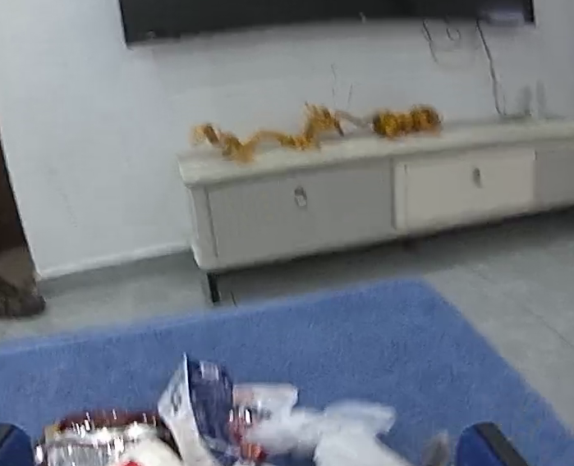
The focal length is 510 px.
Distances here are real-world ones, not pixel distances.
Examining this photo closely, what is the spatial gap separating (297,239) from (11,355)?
109.8cm

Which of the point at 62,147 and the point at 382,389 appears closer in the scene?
the point at 382,389

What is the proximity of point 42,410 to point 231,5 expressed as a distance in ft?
4.48

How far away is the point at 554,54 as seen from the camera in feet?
6.13

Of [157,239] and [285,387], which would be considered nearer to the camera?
[285,387]

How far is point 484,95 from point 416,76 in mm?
322

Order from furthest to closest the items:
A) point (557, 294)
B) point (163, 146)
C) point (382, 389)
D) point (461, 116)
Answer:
point (461, 116)
point (163, 146)
point (557, 294)
point (382, 389)

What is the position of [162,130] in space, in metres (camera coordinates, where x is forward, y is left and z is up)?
(1.585, 0.399, 0.339)

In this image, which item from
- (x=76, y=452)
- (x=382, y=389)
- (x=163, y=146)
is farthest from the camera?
(x=163, y=146)

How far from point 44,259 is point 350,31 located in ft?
4.33

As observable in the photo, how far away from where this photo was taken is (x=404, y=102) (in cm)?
176.7

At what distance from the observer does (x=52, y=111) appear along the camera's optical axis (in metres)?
1.47

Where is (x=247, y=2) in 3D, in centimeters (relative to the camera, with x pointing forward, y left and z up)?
(145.6, 11.0, 72.3)

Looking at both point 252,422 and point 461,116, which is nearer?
point 252,422

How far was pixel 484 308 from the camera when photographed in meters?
1.35

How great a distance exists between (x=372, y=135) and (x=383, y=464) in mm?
1521

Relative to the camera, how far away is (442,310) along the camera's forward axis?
497mm

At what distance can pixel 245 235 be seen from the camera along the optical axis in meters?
1.46

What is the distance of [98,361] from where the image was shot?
1.496 feet

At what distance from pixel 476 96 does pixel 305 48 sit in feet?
2.34

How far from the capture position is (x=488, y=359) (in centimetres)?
41.0

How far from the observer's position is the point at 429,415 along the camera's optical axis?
355 millimetres

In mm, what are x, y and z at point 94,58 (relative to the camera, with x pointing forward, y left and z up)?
(1455, 598, 566)
